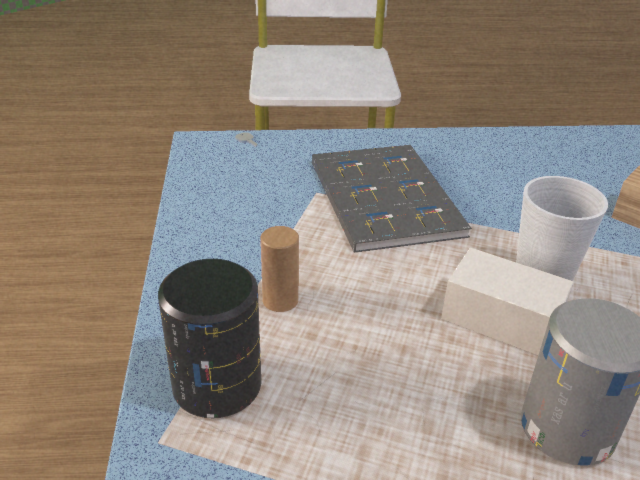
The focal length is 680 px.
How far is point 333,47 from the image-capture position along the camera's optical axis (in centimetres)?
225.9

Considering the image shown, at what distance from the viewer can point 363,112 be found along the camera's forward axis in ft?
9.572

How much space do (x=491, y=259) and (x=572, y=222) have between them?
83mm

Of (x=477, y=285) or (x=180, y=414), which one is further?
(x=477, y=285)

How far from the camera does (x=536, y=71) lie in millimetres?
3334

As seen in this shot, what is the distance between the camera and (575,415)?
0.485m

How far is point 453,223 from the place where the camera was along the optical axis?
753 mm

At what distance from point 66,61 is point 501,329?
124.17 inches

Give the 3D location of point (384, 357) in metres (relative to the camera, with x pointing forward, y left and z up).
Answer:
(0.604, -0.057, -0.104)

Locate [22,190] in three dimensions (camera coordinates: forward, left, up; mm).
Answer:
(2355, 1027, 171)

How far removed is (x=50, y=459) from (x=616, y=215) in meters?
1.270

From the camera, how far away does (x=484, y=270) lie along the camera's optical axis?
631mm

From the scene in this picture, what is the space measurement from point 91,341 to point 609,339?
154.3 cm

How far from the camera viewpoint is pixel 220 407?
21.02 inches

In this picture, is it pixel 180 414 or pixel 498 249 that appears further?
pixel 498 249

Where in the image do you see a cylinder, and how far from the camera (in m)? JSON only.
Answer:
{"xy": [280, 268], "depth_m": 0.616}

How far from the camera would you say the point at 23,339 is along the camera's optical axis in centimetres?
177.9

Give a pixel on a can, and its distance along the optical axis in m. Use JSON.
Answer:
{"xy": [584, 382], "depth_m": 0.466}

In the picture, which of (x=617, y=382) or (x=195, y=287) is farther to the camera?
(x=195, y=287)
